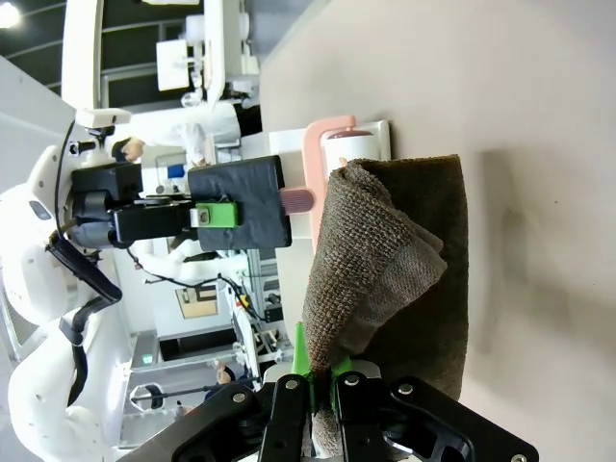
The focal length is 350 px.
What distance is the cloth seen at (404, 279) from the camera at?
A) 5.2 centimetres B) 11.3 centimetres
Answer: B)
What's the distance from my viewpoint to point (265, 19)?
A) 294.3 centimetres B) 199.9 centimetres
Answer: A)
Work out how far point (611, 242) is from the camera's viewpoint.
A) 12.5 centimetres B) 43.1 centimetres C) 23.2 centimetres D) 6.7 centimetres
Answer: A)
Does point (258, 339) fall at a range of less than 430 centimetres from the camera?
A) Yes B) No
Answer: A)
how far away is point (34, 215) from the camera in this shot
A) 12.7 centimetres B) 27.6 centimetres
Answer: B)
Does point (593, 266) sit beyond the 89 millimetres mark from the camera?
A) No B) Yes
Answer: B)
